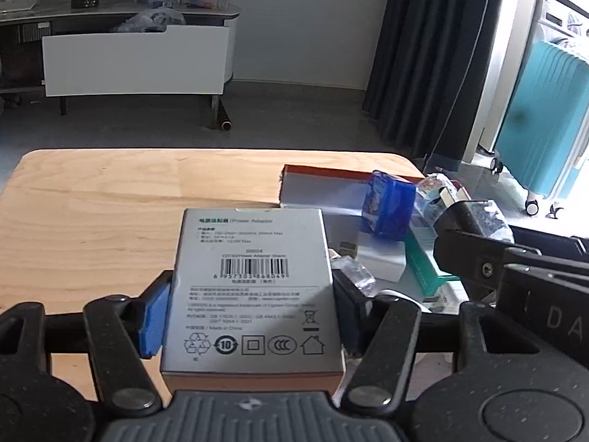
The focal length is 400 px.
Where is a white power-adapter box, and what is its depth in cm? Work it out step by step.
Location: (251, 294)
Endpoints: (172, 291), (333, 291)
Size in pixels = 333 - 172 = 161 px
Real size ≈ 5.4 cm
Depth = focal length × real size / size in pixels = 400 × 5.4 / 161 = 13.4 cm
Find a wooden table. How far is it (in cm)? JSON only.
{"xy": [95, 208], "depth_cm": 40.5}
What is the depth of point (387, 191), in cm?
35.7
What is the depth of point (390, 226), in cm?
36.0
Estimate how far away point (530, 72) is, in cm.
125.0
